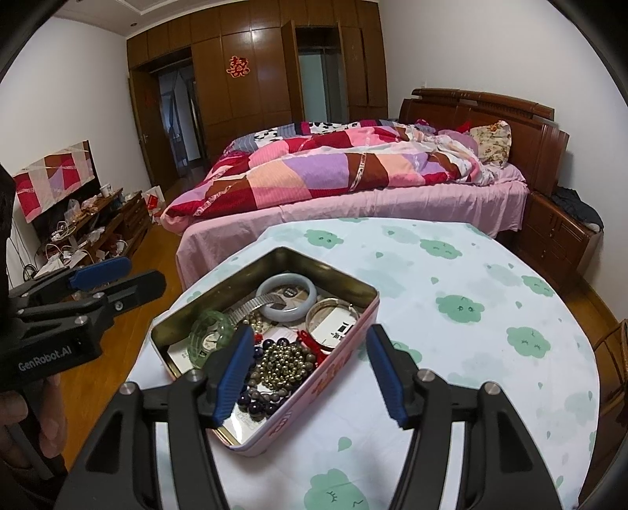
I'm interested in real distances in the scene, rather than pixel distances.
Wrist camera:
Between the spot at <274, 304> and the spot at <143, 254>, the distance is 191.2 cm.
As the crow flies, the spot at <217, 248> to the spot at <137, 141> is 278.5 cm.
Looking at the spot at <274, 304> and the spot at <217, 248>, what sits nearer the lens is the spot at <274, 304>.
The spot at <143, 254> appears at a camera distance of 166.8 cm.
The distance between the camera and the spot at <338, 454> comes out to 15.0 cm.
